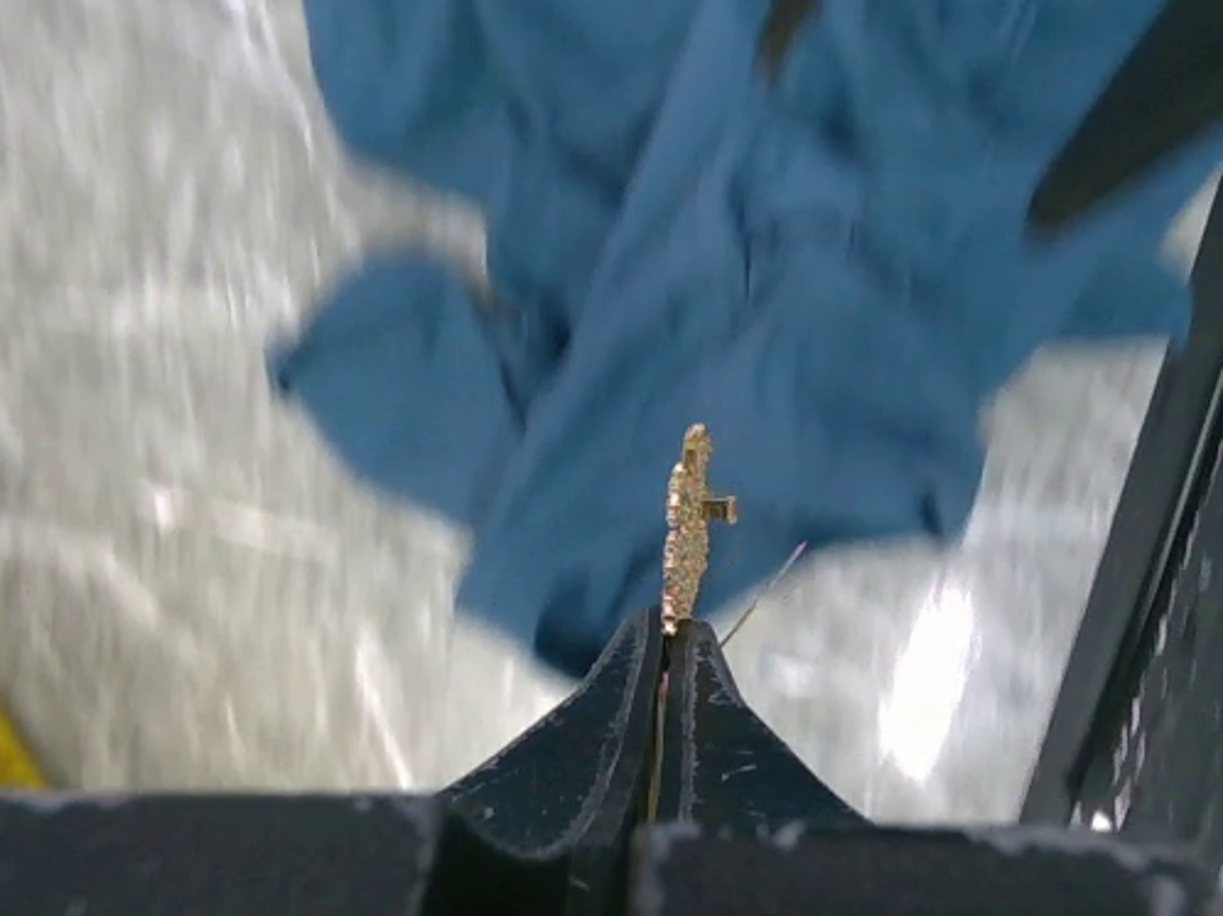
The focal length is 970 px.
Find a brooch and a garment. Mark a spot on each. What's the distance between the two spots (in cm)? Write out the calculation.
Brooch: at (688, 534), depth ≈ 14.2 cm
Garment: at (745, 251), depth ≈ 31.2 cm
Gap across the image ≈ 9.2 cm
Depth gap = 31.2 − 14.2 = 17.0 cm
Total distance = √(gap across the image² + depth gap²) = √(9.2² + 17.0²) = 19.3 cm
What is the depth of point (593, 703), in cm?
10.5
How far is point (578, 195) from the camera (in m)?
0.40
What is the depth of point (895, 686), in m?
0.43
